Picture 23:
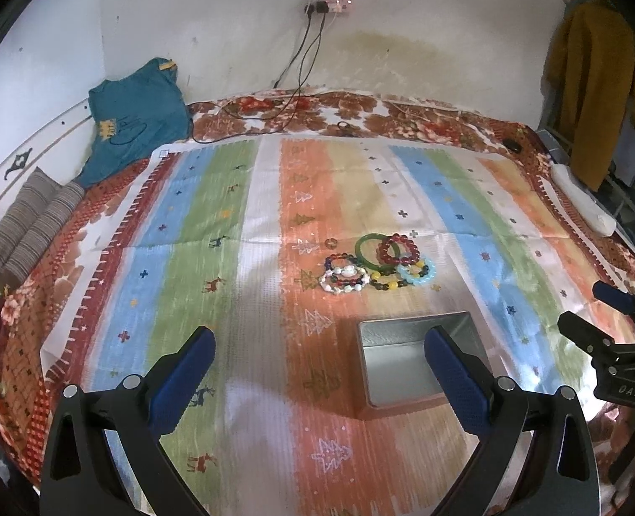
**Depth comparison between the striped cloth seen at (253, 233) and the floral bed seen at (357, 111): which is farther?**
floral bed

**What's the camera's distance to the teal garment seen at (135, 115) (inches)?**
24.6

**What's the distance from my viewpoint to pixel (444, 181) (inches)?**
23.1

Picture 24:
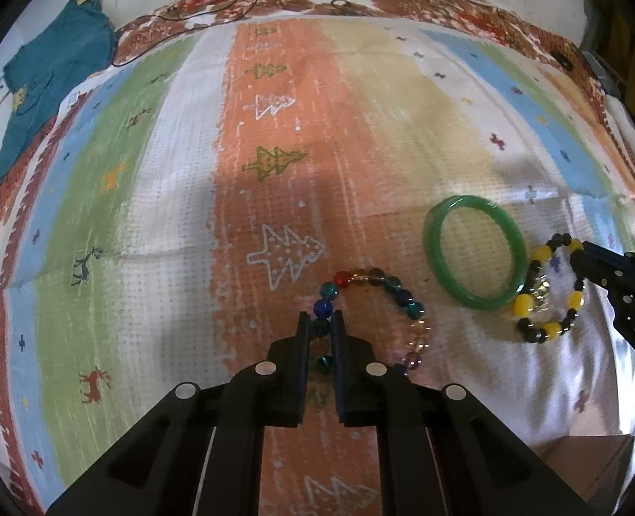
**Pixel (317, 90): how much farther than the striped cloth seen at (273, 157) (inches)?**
1.2

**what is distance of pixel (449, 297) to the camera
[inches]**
5.0

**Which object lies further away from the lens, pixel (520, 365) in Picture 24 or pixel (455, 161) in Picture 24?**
pixel (455, 161) in Picture 24

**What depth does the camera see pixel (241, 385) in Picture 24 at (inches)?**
2.6

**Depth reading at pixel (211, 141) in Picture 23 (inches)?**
26.7

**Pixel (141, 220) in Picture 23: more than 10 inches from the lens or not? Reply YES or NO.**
YES

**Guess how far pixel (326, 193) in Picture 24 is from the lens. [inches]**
5.9

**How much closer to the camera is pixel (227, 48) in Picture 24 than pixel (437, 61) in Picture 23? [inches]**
20.1

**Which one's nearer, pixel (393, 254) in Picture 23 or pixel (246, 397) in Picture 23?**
pixel (246, 397) in Picture 23

